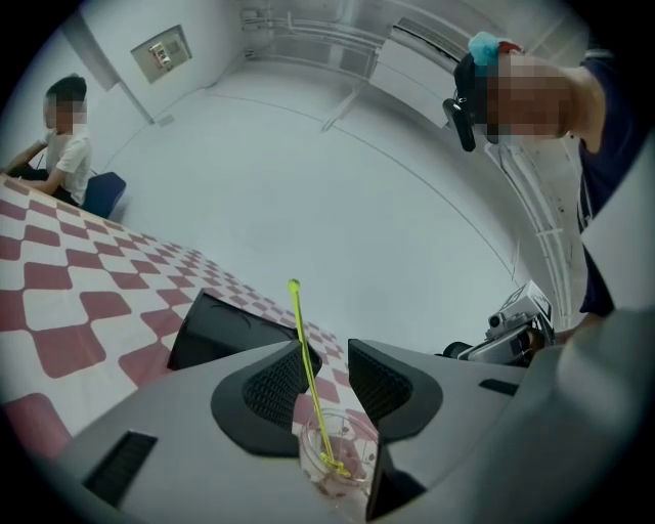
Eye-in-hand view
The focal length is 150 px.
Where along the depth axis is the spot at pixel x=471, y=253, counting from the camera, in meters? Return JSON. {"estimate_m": 1.076}
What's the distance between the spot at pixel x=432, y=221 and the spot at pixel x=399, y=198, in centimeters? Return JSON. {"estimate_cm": 32.4}
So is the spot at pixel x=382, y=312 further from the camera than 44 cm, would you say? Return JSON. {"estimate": true}
